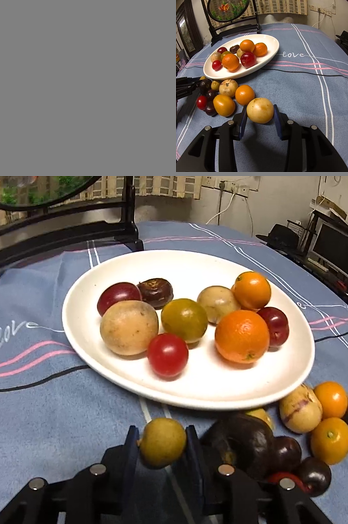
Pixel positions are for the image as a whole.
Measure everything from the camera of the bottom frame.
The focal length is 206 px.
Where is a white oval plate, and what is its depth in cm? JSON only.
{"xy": [288, 374], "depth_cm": 15.0}
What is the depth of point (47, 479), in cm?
10.5
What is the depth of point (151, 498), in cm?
10.7
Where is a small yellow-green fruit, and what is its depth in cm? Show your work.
Position in the image: (162, 442)
Endpoints: (141, 436), (183, 452)
Apparent size = √((183 − 141)² + (452 − 436)²) = 45 px
Actual size ≈ 2.5 cm
Depth = focal length × actual size ÷ apparent size = 206 × 2.5 ÷ 45 = 11.4 cm
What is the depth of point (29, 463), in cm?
11.0
